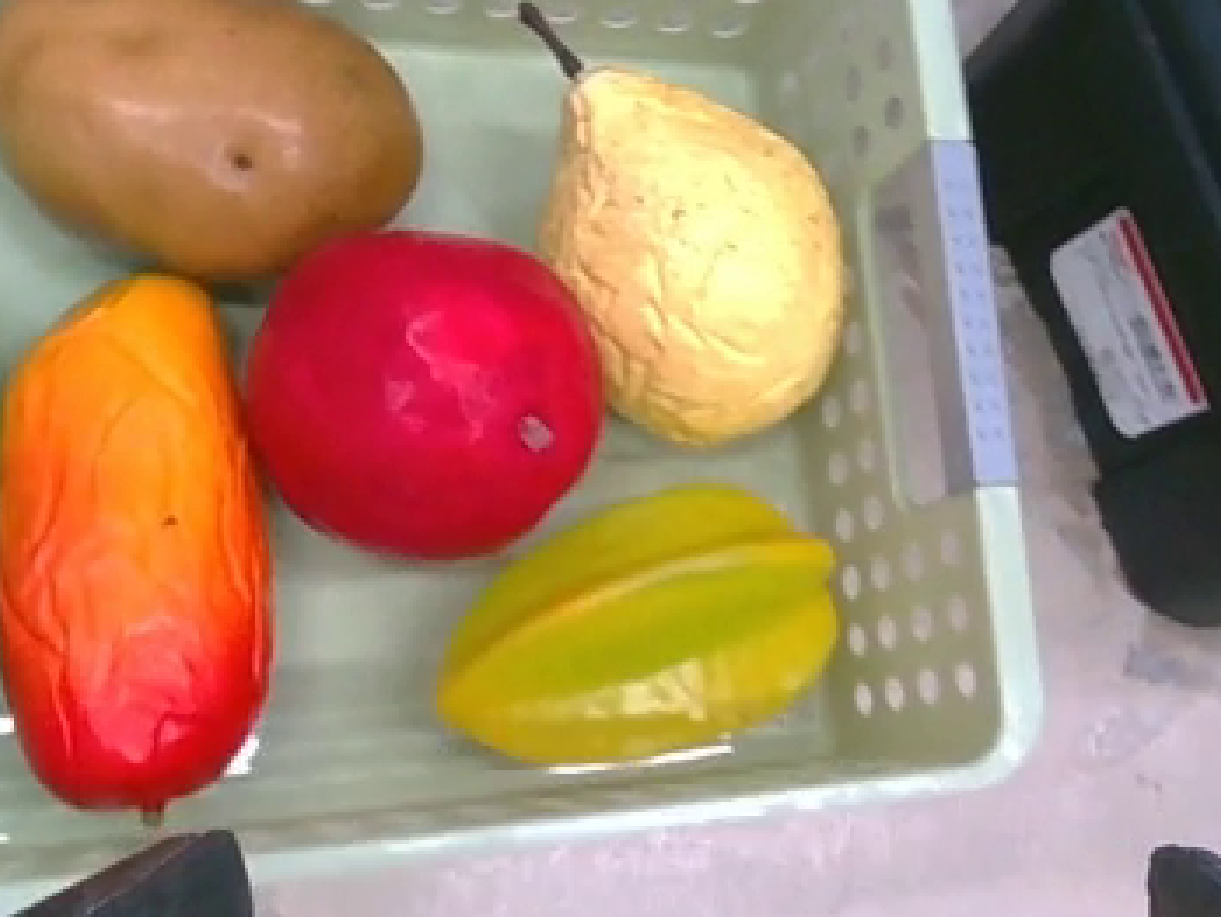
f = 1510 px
<question>Estimate the smooth red round fruit's real width, not how big it looks in the image. In cm, please.</question>
<answer>roughly 7.2cm</answer>
